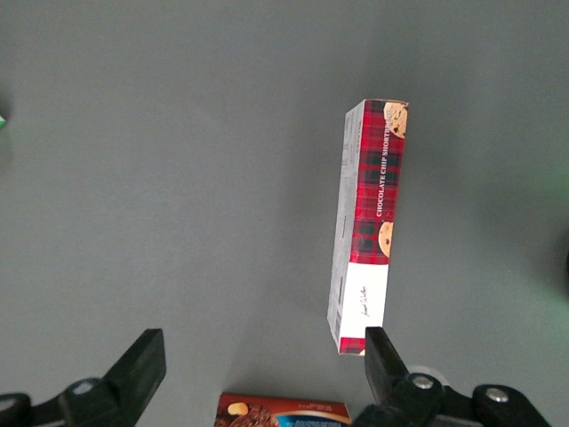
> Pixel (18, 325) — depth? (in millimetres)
382 millimetres.
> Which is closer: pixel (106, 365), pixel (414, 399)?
Pixel (414, 399).
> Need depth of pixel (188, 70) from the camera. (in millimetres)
357 millimetres.
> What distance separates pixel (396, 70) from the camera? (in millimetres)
371 millimetres.
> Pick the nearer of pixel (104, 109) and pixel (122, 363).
Pixel (122, 363).
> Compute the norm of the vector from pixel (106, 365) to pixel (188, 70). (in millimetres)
342 millimetres.
